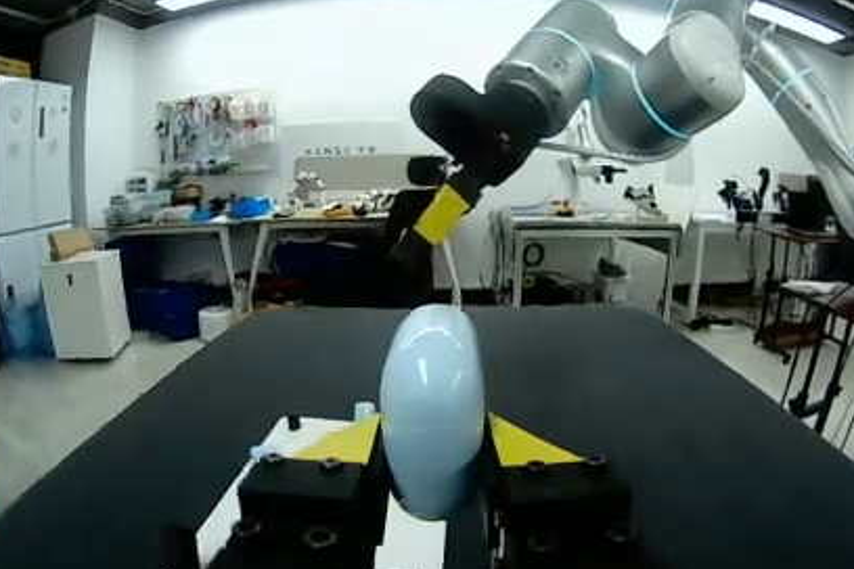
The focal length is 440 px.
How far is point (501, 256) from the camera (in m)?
2.736
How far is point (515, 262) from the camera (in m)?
2.351
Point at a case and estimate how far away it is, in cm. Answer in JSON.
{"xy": [430, 406], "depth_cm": 9.1}
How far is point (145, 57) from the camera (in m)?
3.043
